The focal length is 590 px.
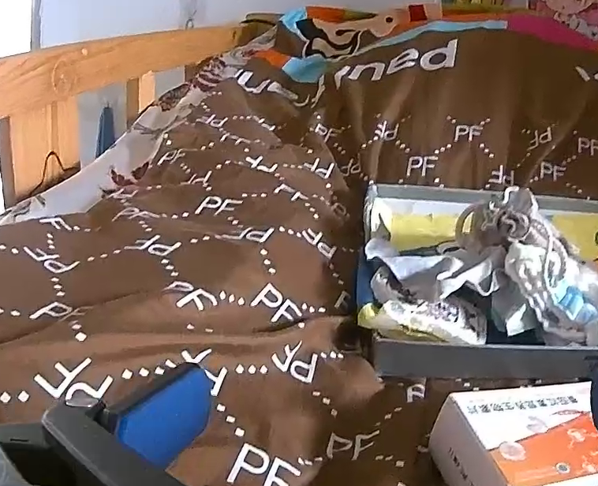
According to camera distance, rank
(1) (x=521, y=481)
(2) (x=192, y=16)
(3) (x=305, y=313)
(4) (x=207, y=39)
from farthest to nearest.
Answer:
(2) (x=192, y=16)
(4) (x=207, y=39)
(3) (x=305, y=313)
(1) (x=521, y=481)

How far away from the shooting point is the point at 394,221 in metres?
0.596

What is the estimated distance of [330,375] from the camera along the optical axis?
1.230 feet

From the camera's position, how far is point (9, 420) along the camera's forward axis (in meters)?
0.236

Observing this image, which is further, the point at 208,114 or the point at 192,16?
the point at 192,16

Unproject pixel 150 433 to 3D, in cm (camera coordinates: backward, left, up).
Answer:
(-11.9, 3.3, -4.0)

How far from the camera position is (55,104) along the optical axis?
0.567m

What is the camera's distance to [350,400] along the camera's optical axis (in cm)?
36.1

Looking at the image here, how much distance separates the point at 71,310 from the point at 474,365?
10.54 inches

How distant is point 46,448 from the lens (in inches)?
3.60

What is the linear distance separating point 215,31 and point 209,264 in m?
0.687

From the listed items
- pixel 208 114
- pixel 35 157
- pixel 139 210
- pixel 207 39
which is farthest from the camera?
pixel 207 39

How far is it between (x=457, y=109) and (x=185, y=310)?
1.617 ft

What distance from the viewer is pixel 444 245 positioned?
0.558 m

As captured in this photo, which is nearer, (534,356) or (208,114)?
(534,356)

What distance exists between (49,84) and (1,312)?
1.140 feet

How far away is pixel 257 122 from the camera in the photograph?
71.1 centimetres

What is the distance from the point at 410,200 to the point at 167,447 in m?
0.512

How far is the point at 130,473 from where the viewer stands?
3.14 inches

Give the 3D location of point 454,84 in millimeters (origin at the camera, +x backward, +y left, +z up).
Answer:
(-733, -200, 208)

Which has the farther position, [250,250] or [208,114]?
[208,114]

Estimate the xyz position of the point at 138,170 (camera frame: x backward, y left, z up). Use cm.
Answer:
(-62.1, 17.5, 7.6)

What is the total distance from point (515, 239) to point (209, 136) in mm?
349
